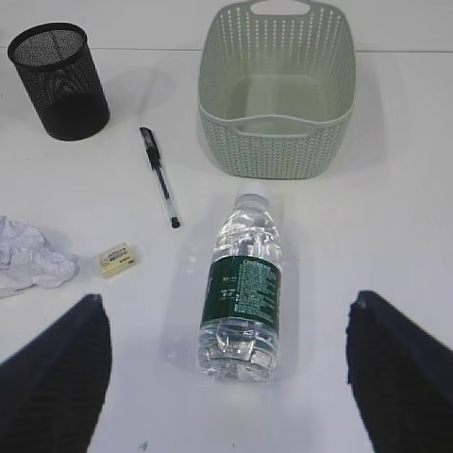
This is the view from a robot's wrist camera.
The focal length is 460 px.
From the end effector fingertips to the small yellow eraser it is 32.5 cm.
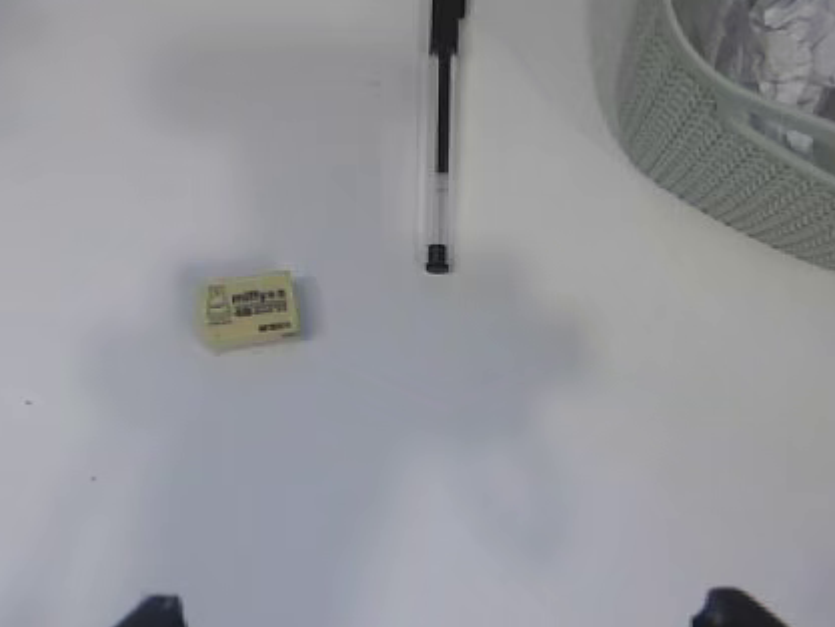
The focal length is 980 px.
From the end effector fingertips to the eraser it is 22.7 cm.
